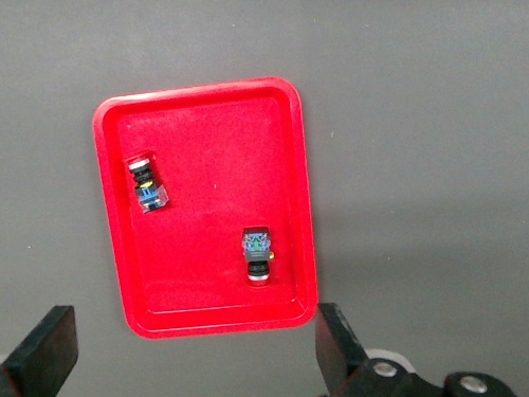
To pick up the red tray at pixel [223, 144], how wide is it across? Write numbers in words.
Twenty-seven centimetres.
